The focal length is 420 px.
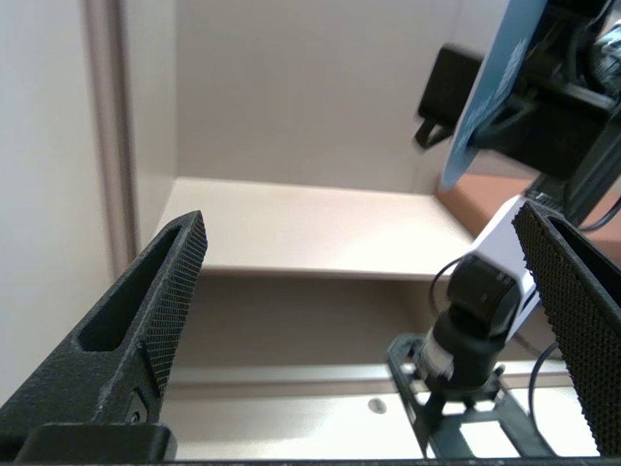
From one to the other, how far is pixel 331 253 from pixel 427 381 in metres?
0.47

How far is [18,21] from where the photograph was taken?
15.75 inches

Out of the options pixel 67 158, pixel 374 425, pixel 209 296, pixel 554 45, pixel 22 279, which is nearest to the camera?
pixel 554 45

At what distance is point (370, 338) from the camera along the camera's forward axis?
123.4 cm

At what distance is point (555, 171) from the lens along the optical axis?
0.877 ft

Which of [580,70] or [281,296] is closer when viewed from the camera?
[580,70]

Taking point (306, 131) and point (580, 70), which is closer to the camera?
point (580, 70)

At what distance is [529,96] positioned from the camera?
0.26 metres

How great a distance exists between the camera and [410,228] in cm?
112.6

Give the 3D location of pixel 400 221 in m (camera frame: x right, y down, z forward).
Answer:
(0.246, -0.032, 1.153)

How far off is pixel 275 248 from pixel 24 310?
0.56 meters

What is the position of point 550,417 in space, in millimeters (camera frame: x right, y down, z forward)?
(645, 497, 1100)

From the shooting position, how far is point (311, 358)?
1119 millimetres

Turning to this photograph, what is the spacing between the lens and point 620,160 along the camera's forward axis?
442 mm

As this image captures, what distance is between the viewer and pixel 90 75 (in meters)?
0.60

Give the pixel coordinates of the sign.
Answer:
(491, 85)

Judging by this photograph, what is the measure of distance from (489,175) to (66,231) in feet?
4.04

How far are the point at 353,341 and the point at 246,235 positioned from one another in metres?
0.47
